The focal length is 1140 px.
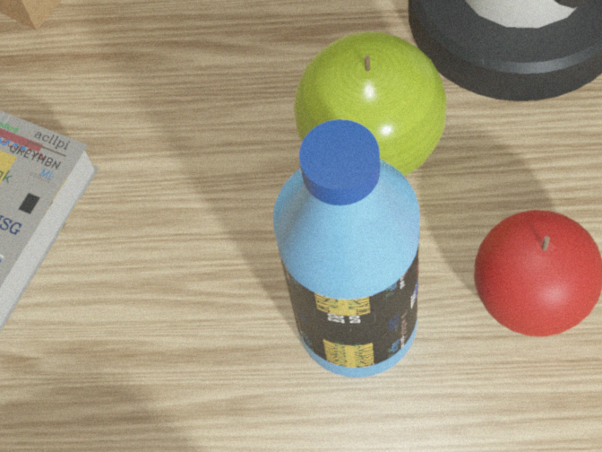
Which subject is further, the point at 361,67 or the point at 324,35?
the point at 324,35

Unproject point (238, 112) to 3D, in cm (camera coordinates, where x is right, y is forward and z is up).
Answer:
(-3.5, 63.7, 6.3)

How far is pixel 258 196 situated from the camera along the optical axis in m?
0.613

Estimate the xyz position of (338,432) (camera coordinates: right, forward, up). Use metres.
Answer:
(0.018, 0.552, -0.100)

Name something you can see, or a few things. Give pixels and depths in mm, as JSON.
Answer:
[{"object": "bottle", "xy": [349, 251], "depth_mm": 449}]

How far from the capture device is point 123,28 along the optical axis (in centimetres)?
67.0

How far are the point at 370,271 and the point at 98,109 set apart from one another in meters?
0.253

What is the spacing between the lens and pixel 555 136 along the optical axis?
0.614m

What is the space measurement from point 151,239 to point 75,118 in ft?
0.302

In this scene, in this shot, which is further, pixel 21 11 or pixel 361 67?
pixel 21 11

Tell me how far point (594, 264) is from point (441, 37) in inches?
6.05

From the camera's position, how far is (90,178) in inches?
24.62

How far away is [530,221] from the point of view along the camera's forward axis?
53.5 cm

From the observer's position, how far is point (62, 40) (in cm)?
67.0

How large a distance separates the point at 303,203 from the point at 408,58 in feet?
0.485

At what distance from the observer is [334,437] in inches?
21.72

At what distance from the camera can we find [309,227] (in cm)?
44.8
